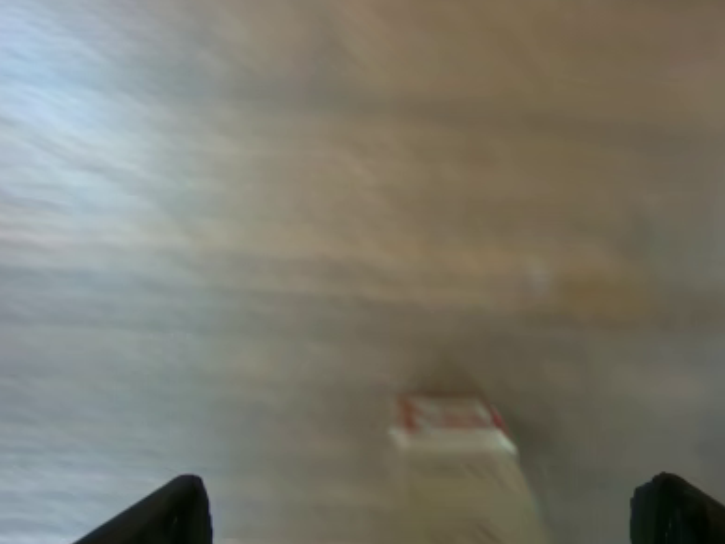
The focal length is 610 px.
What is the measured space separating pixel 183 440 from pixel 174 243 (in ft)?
0.20

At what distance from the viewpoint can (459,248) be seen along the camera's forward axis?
0.18 meters

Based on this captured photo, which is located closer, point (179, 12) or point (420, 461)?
point (420, 461)

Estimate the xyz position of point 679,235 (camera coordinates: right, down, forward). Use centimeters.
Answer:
(9.6, -1.1, 17.4)

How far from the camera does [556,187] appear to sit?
0.574 feet

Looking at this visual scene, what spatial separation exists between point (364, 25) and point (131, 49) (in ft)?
0.21

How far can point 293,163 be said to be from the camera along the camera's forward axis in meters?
0.18

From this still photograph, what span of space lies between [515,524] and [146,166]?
13.8 centimetres

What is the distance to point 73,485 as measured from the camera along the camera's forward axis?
0.19 meters

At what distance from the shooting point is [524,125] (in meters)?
0.17

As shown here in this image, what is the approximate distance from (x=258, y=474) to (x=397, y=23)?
5.52 inches

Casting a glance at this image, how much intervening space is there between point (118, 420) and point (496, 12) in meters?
0.16

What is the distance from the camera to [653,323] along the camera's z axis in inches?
6.95

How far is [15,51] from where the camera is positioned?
181 millimetres

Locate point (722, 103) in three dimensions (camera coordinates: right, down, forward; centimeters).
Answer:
(10.7, -5.0, 17.0)

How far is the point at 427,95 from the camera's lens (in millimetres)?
175

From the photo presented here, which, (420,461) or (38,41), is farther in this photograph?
(38,41)

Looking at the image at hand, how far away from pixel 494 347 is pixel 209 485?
0.10 m

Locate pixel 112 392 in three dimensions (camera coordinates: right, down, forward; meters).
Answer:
(-0.074, 0.036, 0.189)

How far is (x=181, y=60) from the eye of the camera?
0.587 ft
